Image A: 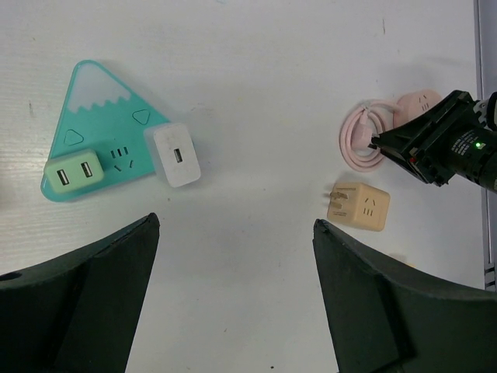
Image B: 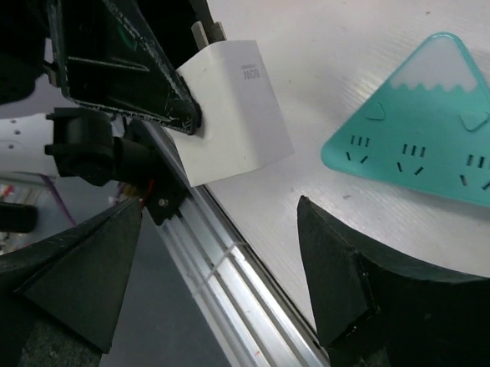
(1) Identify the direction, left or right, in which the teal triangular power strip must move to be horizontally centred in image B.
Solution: left
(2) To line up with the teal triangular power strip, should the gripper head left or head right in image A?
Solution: left
